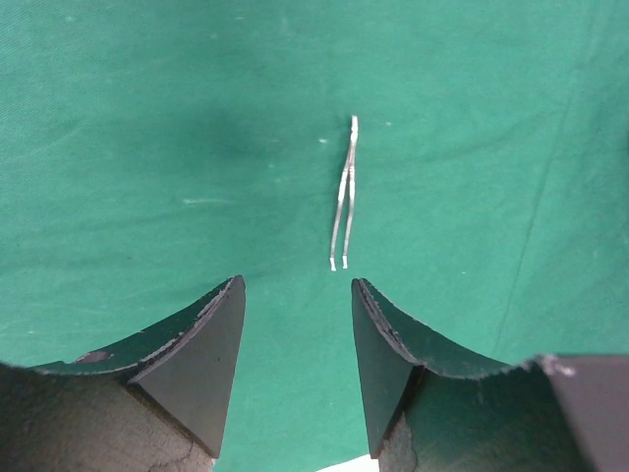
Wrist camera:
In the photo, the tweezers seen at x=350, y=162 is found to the right of the gripper.
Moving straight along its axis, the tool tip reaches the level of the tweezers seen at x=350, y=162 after 9.7 centimetres.
